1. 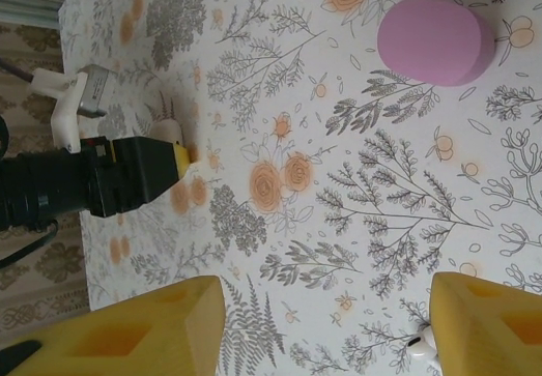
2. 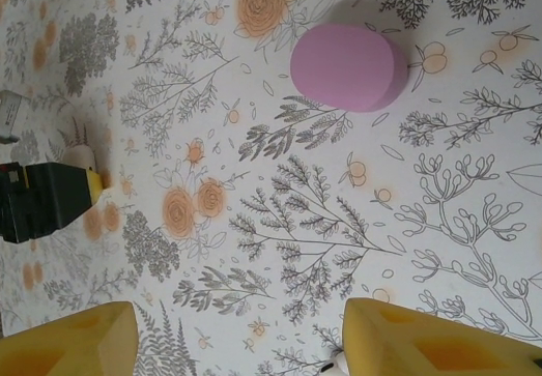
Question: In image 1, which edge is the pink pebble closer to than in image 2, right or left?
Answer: right

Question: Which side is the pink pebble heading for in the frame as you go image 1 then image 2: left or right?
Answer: left

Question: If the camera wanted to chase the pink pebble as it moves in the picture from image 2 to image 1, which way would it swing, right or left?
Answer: right

